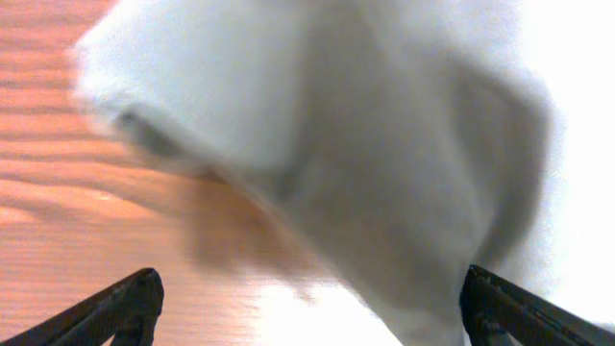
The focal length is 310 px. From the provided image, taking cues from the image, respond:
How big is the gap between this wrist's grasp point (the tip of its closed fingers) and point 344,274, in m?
0.040

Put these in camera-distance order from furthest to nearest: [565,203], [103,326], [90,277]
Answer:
[90,277] → [565,203] → [103,326]

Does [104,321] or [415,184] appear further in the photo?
[415,184]

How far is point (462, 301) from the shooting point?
9.2 cm

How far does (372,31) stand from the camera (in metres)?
0.127

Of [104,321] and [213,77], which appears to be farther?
[213,77]

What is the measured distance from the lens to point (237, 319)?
136 millimetres

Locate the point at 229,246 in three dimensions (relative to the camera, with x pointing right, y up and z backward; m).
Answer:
(-0.035, -0.032, -0.135)

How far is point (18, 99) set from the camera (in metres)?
0.144

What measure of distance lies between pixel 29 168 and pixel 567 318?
0.204 meters

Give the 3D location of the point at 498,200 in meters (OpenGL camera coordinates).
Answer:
(0.077, -0.011, -0.126)

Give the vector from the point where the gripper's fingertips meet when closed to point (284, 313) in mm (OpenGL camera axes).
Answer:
(-10, -26, -38)

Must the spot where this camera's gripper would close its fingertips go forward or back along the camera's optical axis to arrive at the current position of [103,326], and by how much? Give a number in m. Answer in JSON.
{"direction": "back", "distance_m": 0.025}

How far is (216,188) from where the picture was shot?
0.135m

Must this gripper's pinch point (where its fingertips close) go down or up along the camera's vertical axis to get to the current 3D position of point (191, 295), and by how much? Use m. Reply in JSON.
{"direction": "down", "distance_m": 0.020}

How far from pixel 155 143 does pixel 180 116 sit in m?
0.017

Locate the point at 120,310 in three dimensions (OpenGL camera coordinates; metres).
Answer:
(-0.047, -0.034, -0.076)

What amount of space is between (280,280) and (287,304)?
11mm

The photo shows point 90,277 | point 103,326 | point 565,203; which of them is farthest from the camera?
point 90,277

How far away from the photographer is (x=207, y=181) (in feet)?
0.444

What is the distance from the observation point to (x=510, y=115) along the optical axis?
124mm

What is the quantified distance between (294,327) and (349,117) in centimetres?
9.2

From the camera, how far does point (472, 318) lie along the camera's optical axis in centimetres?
8.6

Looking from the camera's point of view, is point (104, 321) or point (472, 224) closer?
point (104, 321)

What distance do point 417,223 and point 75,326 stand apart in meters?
0.112

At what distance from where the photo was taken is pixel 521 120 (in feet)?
0.404
